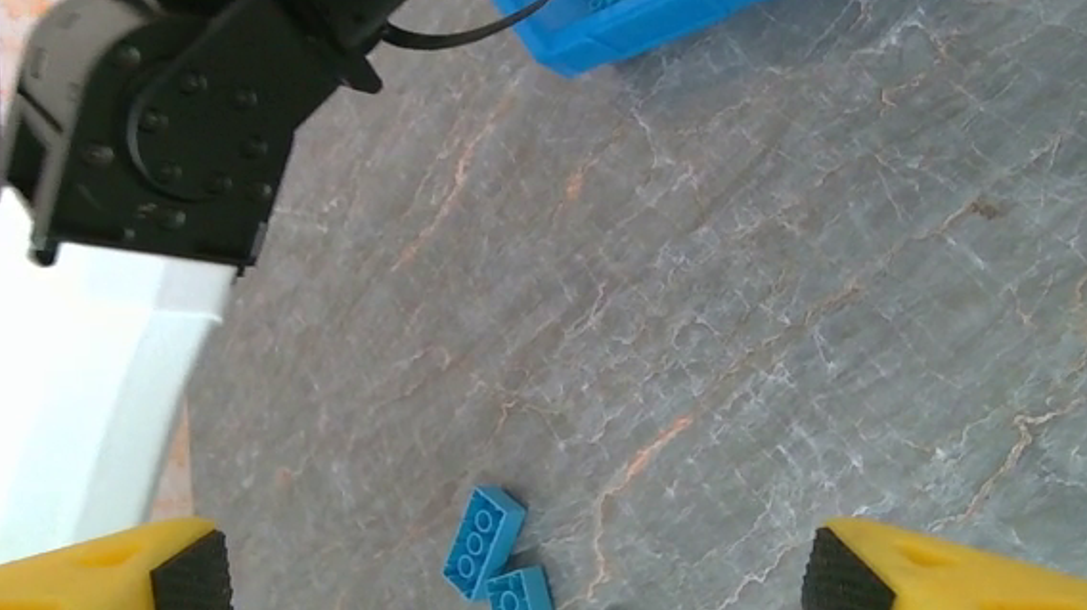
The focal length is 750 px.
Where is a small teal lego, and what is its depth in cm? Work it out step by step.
Pixel: (490, 526)
Opposite edges: (464, 596), (503, 492)
Span in the image = √((503 - 464)² + (596 - 492)²) = 111 px
Real span ≈ 6.9 cm
Distance = focal length · real span / span in the image = 750 · 6.9 / 111 = 46.6 cm
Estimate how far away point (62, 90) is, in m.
0.180
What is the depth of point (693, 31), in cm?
44.6
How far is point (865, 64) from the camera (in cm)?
37.4
